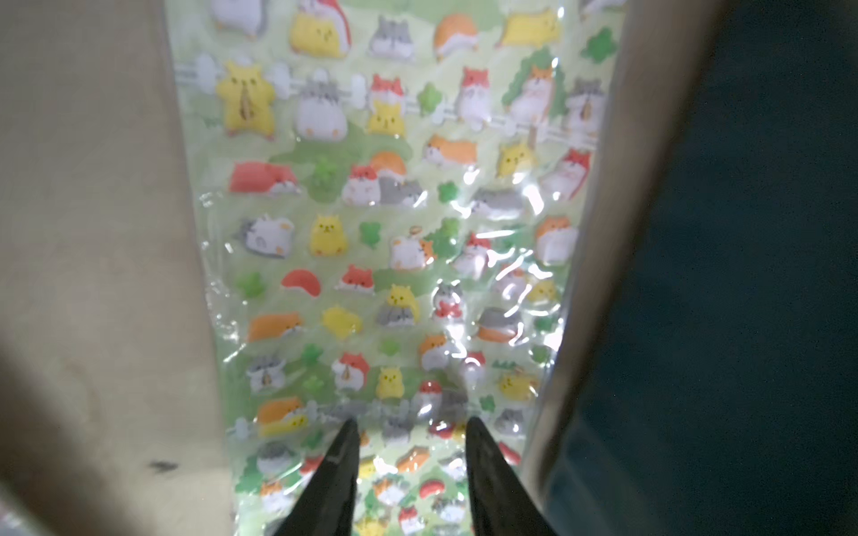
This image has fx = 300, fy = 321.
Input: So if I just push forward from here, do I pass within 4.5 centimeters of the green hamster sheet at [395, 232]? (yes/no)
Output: no
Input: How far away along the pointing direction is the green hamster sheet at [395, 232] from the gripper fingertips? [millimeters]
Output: about 9 millimeters
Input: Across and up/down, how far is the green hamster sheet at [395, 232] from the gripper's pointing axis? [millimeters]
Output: 5 millimeters left, 59 millimeters up
